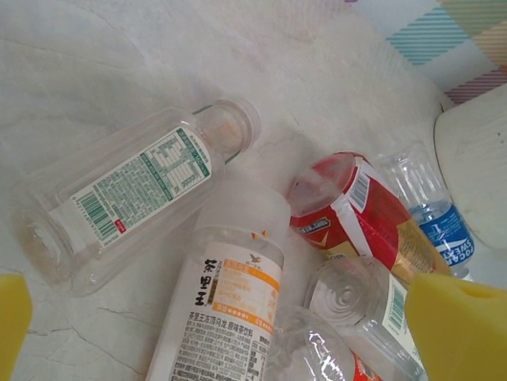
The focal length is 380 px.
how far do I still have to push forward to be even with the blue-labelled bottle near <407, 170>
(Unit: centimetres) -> 23.9 centimetres
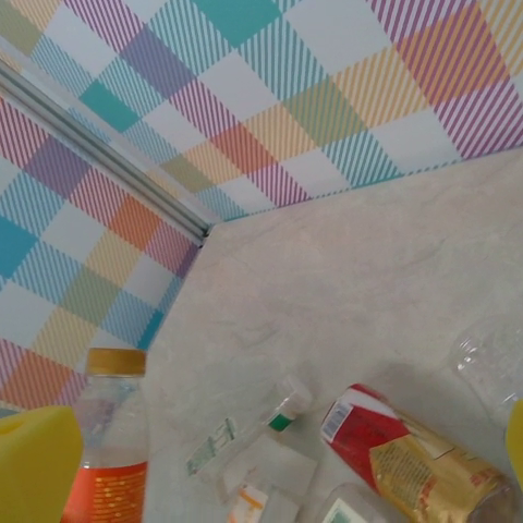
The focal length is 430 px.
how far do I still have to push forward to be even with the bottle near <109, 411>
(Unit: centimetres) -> 13.8 centimetres
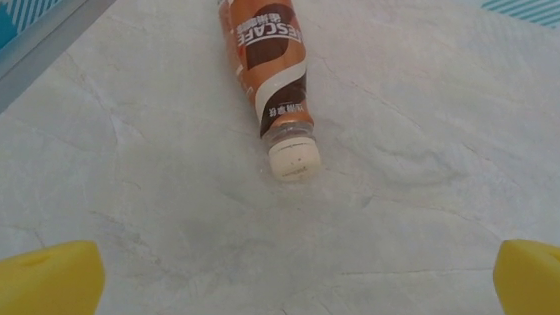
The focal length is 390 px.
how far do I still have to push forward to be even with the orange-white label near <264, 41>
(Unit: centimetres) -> 19.5 centimetres
